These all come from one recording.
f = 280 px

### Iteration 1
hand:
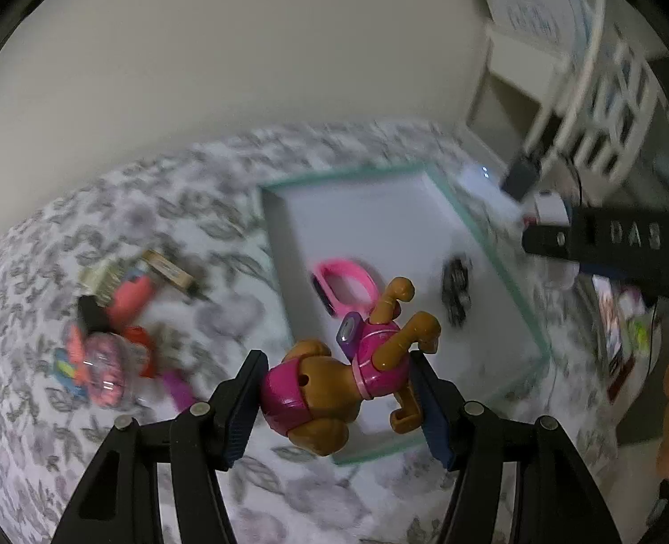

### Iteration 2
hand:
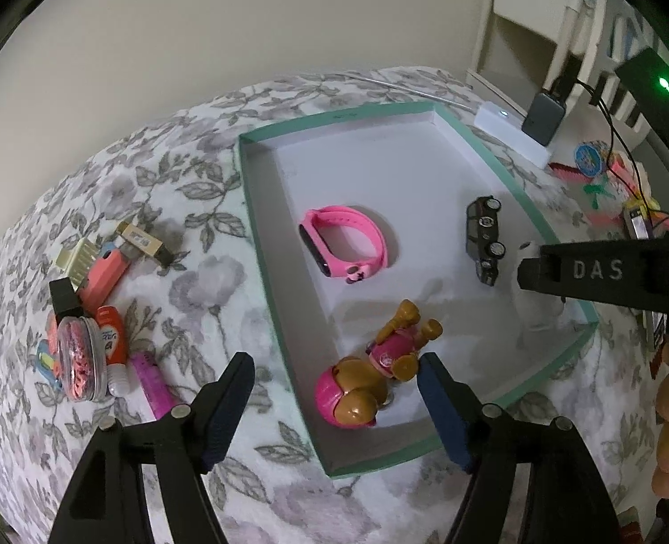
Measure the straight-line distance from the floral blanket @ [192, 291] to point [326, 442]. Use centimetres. I get 14.6 cm.
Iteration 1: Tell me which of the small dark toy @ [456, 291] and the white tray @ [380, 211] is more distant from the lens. The white tray is further.
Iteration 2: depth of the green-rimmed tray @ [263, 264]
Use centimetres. 18.0 cm.
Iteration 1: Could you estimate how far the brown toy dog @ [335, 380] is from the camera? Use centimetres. It's 9.0 cm away.
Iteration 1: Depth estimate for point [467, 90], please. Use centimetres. Depth: 45.8 cm.
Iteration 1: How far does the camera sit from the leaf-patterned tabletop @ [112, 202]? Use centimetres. 32.3 cm or so.
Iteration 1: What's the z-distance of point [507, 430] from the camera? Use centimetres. About 6.1 cm.
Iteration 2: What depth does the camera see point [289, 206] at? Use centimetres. Approximately 22.3 cm.
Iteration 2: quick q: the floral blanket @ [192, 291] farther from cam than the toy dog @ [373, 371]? yes
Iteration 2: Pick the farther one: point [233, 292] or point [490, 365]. Point [233, 292] is farther.
